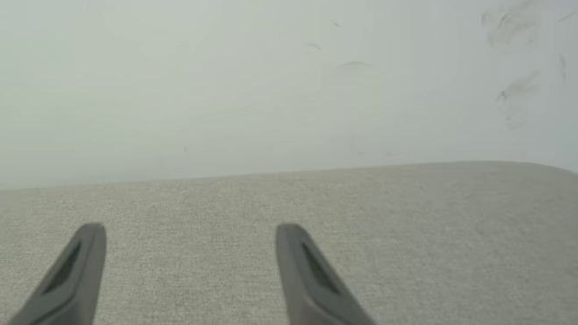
- the surface at (159, 222) depth value: 14.7 in
- Distance (the surface at (161, 40), the surface at (410, 71)): 12.6 in
- distance the surface at (159, 222) to the surface at (175, 138): 10.1 in
- depth at the surface at (111, 51): 21.6 in
- straight-line distance the surface at (288, 24) to the surface at (111, 51): 9.0 in
- depth to the surface at (420, 59): 23.9 in
